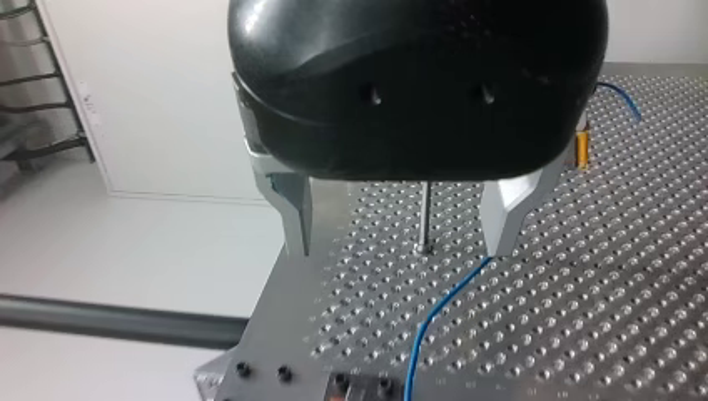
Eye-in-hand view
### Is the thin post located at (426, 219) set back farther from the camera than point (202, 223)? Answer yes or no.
No.

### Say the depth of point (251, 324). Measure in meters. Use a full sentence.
From where the picture was taken, point (251, 324) is about 0.40 meters away.

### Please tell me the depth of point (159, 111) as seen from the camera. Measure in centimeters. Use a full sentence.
Seen from the camera, point (159, 111) lies at a depth of 159 centimeters.

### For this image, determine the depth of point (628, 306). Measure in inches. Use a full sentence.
Point (628, 306) appears at a camera distance of 16 inches.

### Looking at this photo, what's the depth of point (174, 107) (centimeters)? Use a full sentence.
From the viewpoint of this photo, point (174, 107) is 157 centimeters away.

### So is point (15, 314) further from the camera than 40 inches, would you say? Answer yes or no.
No.

